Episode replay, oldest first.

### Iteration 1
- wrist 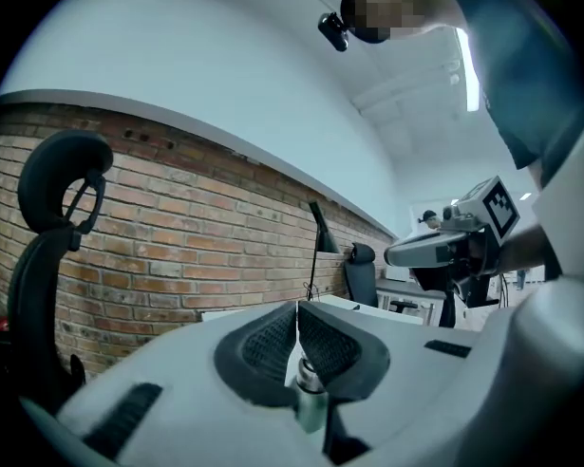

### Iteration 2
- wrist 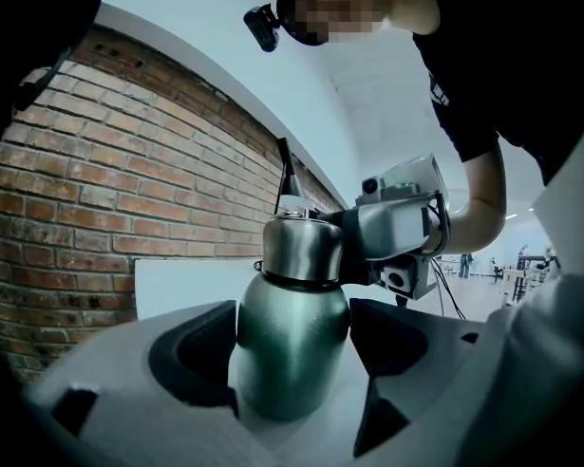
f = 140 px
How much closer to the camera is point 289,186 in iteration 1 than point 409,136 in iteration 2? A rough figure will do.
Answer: 47 inches
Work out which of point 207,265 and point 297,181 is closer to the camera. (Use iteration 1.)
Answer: point 207,265
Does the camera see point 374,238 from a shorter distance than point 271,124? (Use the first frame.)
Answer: nope
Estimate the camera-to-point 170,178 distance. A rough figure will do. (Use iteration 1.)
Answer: 17 inches
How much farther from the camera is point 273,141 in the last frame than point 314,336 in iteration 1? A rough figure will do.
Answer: 26 inches
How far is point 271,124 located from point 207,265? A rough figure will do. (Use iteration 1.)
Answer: 26 inches
